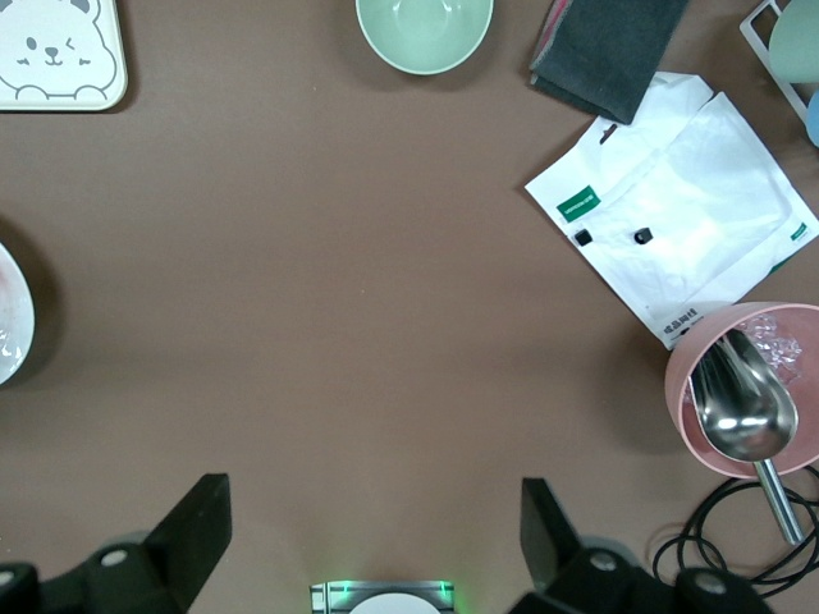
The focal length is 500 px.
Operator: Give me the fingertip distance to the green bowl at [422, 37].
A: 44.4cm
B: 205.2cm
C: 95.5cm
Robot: A
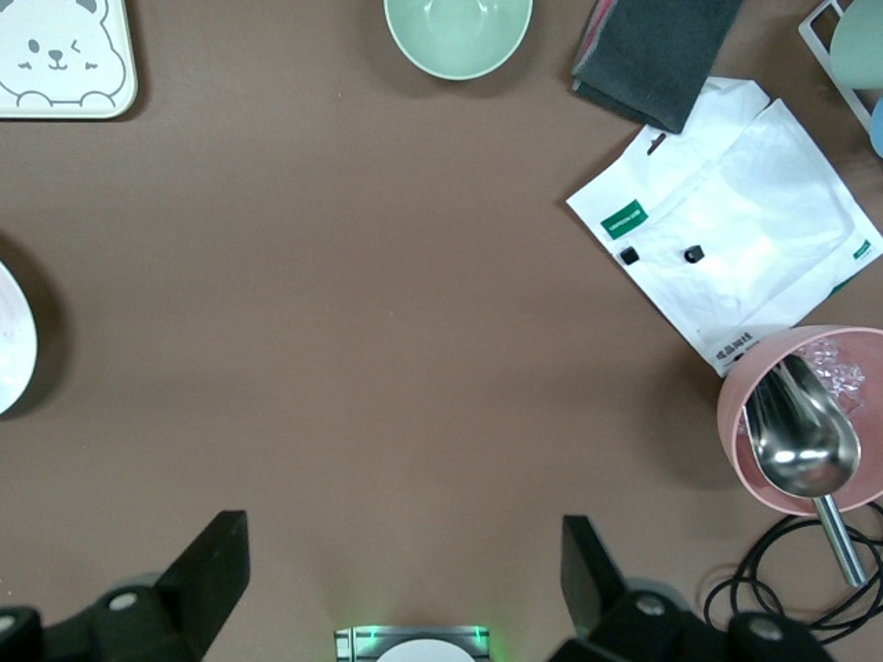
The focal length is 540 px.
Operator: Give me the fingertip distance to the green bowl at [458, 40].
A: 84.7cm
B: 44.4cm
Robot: B
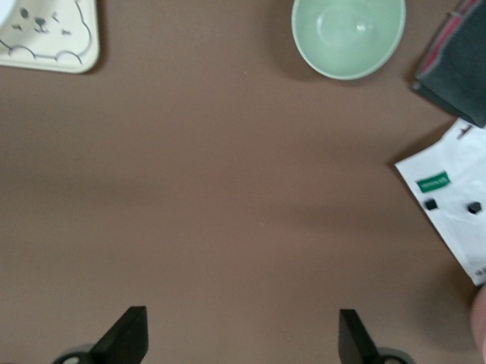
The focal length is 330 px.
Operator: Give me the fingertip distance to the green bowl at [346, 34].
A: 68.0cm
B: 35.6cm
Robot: B
